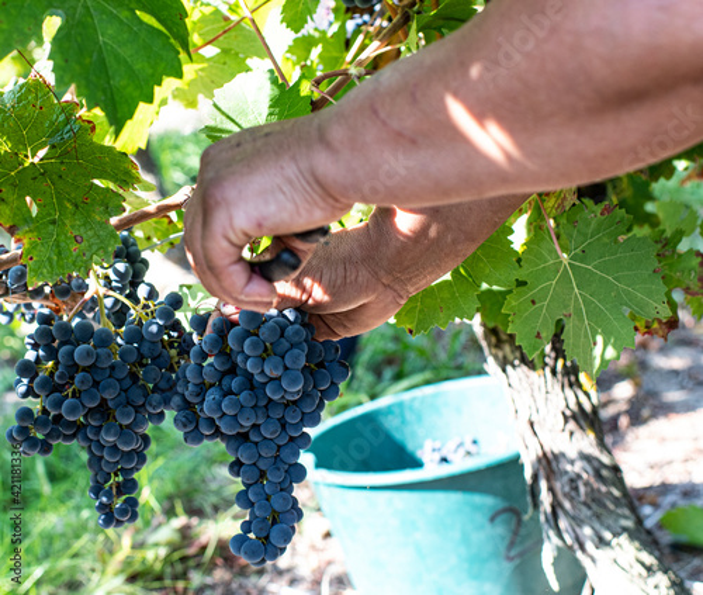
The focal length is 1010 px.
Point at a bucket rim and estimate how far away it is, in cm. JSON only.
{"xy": [402, 473], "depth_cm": 116.6}
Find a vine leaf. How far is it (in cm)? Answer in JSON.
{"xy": [587, 287], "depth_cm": 90.3}
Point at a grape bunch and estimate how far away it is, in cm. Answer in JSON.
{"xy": [258, 414], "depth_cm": 73.5}
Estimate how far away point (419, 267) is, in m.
0.78
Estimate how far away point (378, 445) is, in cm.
142.8
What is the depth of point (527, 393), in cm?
108.3
